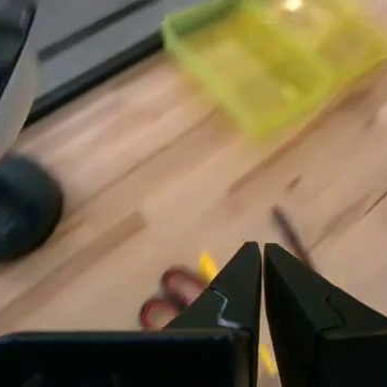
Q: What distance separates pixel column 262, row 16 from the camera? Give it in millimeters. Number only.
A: 524
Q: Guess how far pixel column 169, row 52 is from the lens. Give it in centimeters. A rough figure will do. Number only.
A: 51
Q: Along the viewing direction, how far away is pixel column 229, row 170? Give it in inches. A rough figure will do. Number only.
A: 17
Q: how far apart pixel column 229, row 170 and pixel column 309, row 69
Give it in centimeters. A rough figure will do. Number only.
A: 20
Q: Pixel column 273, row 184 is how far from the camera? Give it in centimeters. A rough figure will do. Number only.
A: 41
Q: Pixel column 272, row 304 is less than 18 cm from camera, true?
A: yep
